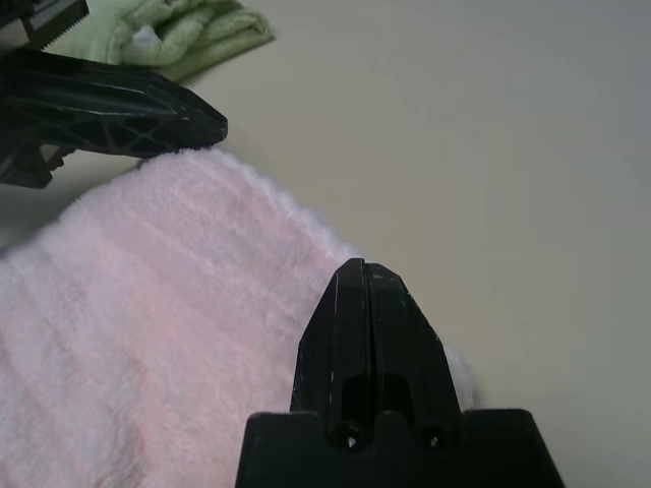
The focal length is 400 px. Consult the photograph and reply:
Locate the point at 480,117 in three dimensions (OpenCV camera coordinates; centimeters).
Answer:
(10.9, -8.7, 27.3)

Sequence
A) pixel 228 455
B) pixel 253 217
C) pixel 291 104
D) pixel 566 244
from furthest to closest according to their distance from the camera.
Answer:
pixel 291 104
pixel 566 244
pixel 253 217
pixel 228 455

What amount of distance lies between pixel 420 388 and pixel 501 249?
0.451 feet

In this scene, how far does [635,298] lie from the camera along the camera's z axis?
0.171m

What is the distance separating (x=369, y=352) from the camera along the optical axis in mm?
83

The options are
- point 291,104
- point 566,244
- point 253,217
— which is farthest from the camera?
point 291,104

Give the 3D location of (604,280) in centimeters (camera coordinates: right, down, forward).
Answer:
(12.7, 1.6, 17.8)

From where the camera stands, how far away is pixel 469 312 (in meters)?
0.167

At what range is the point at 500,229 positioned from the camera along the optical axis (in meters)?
0.200

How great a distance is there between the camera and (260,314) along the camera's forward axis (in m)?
0.127

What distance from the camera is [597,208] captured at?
0.687 ft

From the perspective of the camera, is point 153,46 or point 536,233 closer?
point 536,233

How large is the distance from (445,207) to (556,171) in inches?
3.09

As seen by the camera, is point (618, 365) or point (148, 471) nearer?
point (148, 471)

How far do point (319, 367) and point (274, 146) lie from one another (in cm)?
19.2

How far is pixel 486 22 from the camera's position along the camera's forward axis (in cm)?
39.2

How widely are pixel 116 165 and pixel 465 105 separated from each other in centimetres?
23.7

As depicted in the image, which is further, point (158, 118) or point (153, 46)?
point (153, 46)

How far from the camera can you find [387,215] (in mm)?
207

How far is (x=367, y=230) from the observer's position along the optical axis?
0.200m

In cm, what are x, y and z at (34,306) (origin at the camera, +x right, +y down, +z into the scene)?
(-9.7, 2.1, 13.3)

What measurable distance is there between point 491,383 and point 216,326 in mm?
101

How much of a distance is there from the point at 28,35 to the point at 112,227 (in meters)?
0.082
